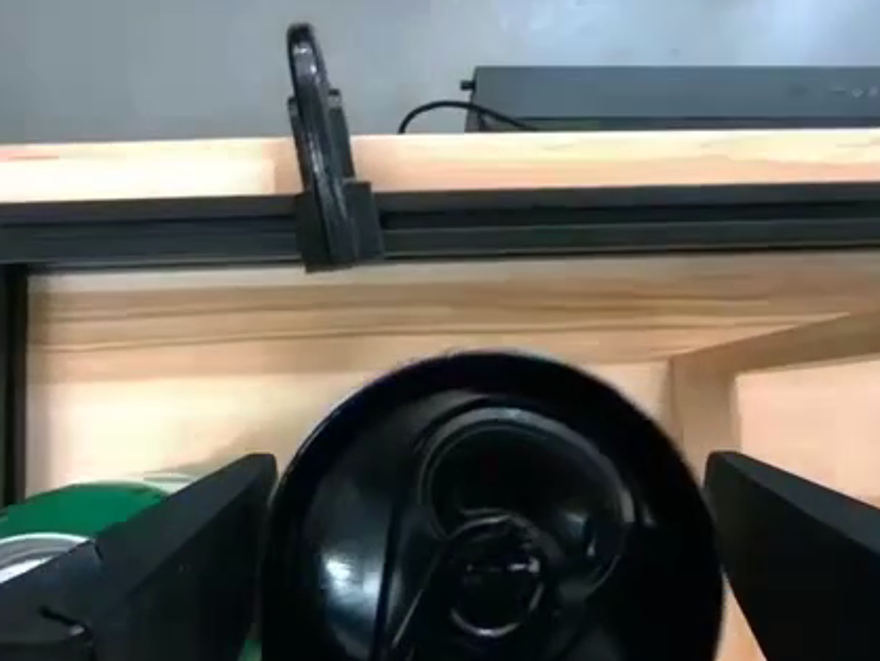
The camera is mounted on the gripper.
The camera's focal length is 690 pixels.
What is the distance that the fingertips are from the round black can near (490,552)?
1.6 centimeters

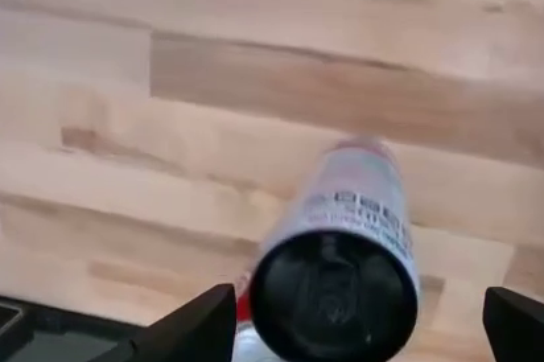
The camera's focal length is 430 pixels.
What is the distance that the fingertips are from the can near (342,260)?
2.7 centimeters

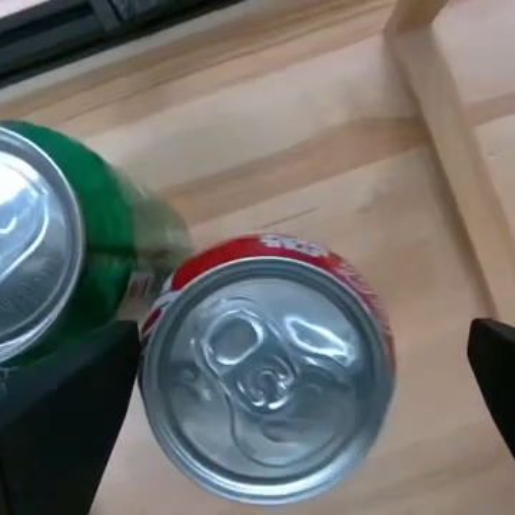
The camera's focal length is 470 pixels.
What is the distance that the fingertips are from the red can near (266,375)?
1.5 centimeters

